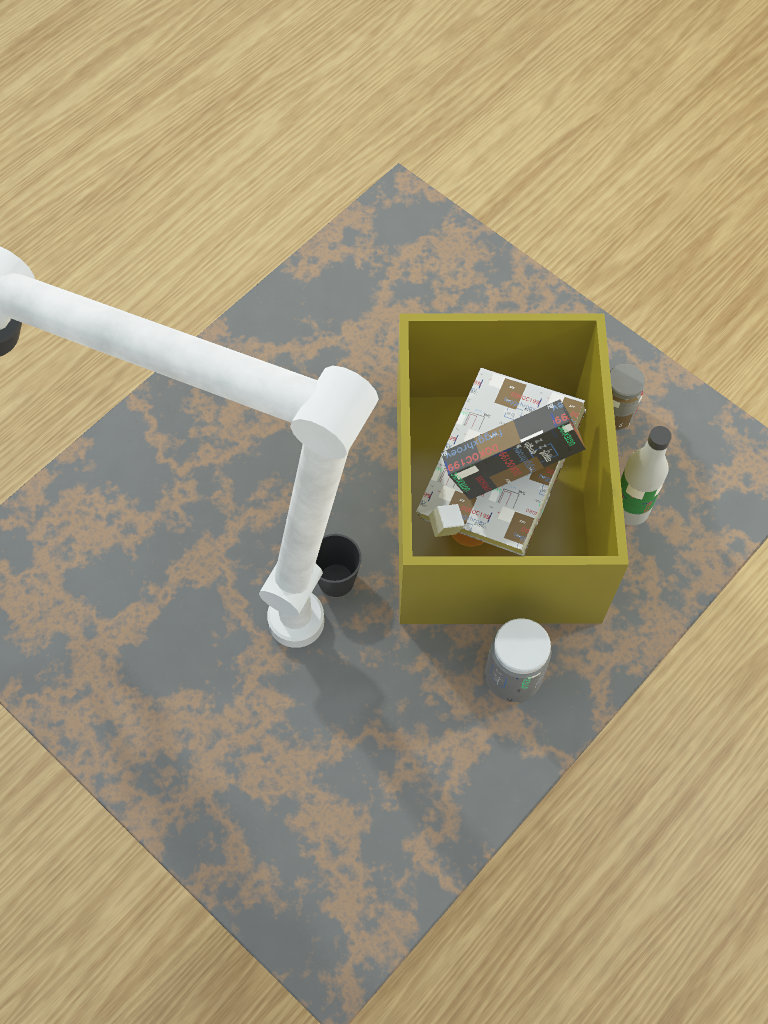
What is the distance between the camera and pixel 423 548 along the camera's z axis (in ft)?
6.421

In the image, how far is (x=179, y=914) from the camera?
8.580ft

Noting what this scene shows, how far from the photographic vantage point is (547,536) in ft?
6.456

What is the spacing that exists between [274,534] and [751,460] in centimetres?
75.8

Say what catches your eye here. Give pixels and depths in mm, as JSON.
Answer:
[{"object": "cup", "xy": [338, 564], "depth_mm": 1943}, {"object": "box", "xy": [513, 450], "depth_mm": 1735}]

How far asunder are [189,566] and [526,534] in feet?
1.697

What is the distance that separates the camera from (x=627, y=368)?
6.487 ft

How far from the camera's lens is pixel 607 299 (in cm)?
327.8

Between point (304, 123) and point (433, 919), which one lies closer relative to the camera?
point (433, 919)

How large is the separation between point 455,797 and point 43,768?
1264mm

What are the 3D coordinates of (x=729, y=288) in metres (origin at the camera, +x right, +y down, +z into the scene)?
(0.884, -0.572, 3.296)

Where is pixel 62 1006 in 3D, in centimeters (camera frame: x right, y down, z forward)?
(-63.3, 97.4, 253.7)

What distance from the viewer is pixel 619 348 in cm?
212.0

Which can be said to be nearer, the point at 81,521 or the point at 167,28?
the point at 81,521

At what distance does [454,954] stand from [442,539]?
105.2 cm

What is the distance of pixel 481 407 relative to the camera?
1.872 metres

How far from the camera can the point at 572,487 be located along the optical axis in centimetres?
200.4
